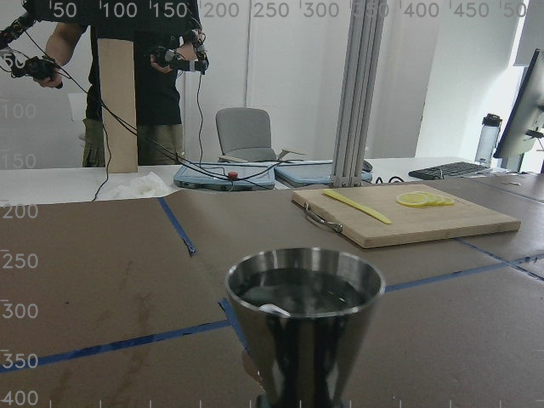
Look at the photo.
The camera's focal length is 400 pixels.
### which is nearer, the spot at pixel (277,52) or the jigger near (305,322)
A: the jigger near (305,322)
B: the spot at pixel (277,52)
A

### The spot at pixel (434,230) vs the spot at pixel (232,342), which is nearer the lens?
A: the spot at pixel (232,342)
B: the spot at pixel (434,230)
A

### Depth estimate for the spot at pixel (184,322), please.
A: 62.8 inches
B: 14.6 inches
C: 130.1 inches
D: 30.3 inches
B

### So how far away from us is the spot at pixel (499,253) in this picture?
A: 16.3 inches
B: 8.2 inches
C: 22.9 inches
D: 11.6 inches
C

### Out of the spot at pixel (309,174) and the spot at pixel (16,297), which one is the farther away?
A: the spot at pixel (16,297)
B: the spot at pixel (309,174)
B

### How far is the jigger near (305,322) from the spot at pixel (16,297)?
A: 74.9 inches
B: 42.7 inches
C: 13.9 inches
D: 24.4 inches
C

